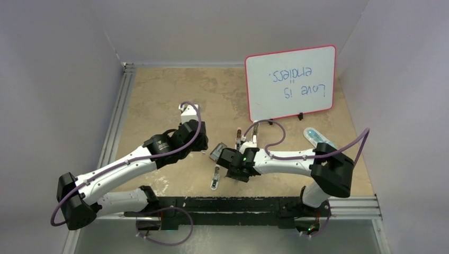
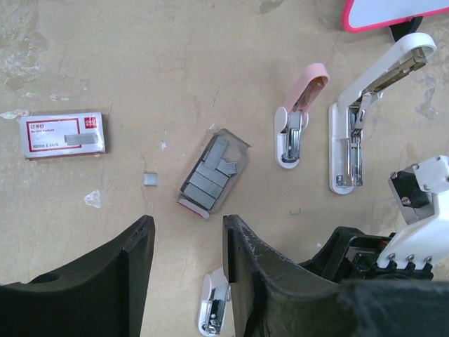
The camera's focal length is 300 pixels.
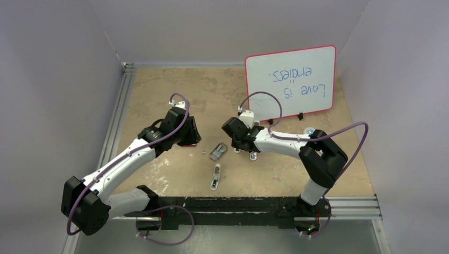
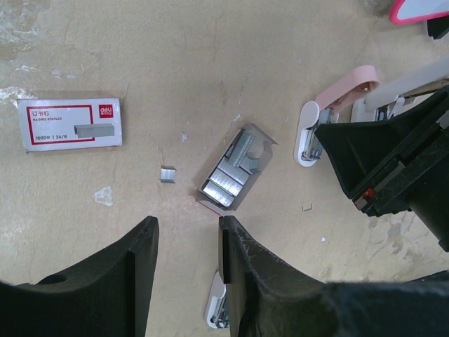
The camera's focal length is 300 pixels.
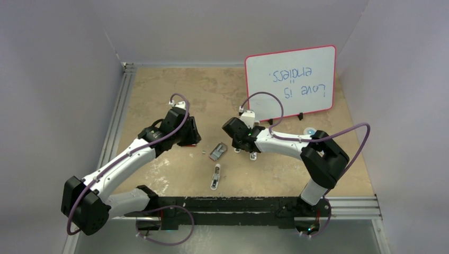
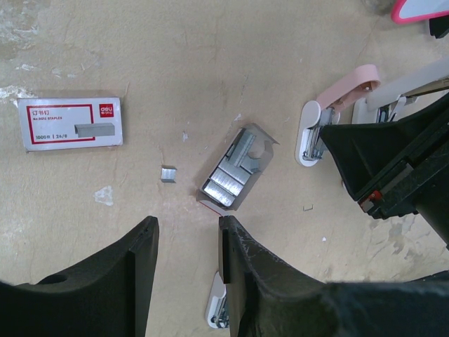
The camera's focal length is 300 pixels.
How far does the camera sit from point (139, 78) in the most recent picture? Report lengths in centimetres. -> Roughly 24.2 cm.
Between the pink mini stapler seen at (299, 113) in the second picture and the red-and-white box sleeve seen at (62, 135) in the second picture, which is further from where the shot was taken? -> The pink mini stapler is further.
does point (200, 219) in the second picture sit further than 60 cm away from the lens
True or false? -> False
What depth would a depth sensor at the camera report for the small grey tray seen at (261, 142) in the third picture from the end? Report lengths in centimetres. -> It's 29.1 cm away.
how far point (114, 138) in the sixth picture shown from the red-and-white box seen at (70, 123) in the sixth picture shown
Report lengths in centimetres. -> Somewhere around 3.2 cm.
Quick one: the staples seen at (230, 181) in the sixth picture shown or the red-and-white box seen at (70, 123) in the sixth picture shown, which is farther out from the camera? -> The staples, by depth.
